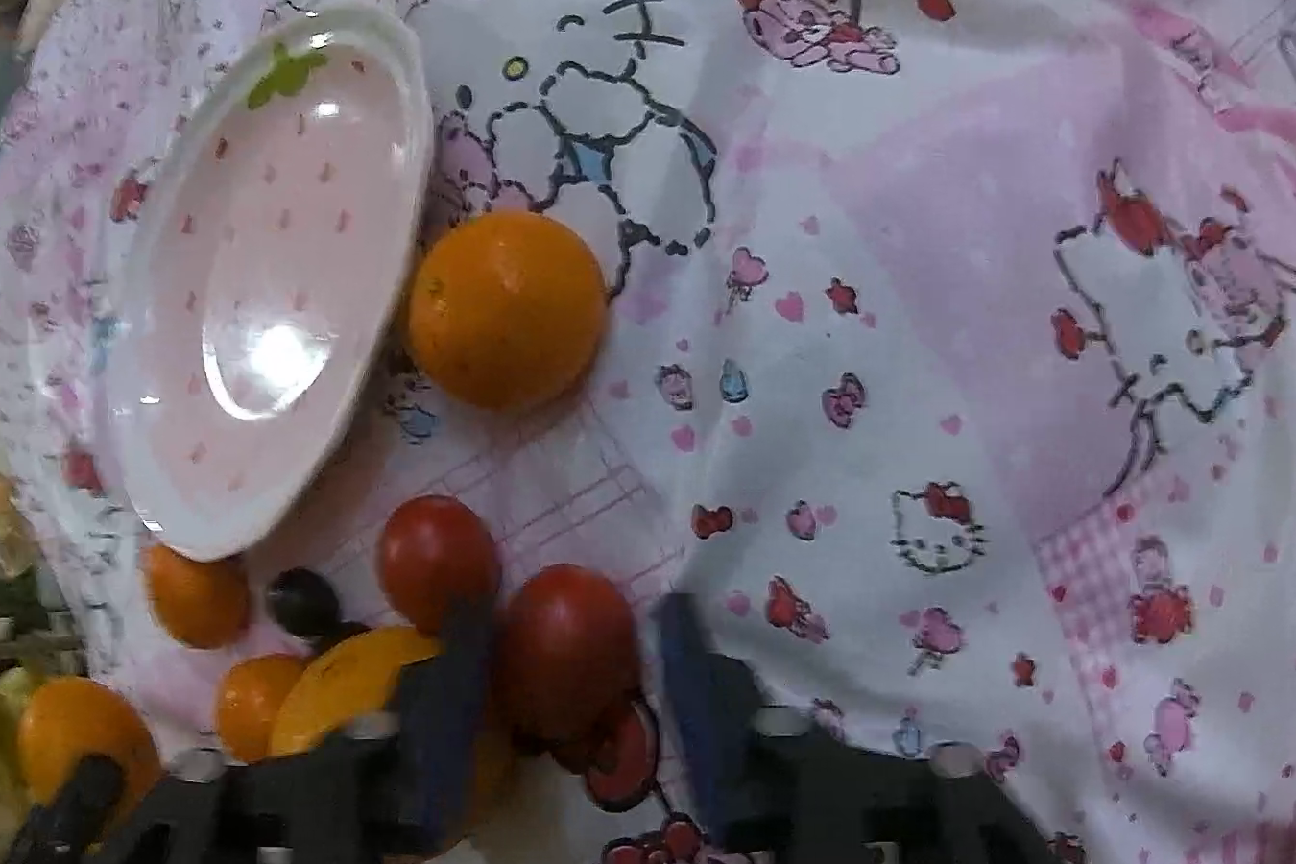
| 3D distance between the orange at <510, 311> and the pink plate at <159, 441> | 18.3 cm |
| required jaw opening for the orange at <510, 311> | 4.1 cm |
| estimated 3D distance, the dark grape at <303, 601> to the red tomato at <567, 652> | 9.7 cm |
| front-most of the dark grape at <303, 601>, the orange at <510, 311> | the orange |
| camera-nearest of the red tomato at <567, 652> and the pink plate at <159, 441> | the red tomato |
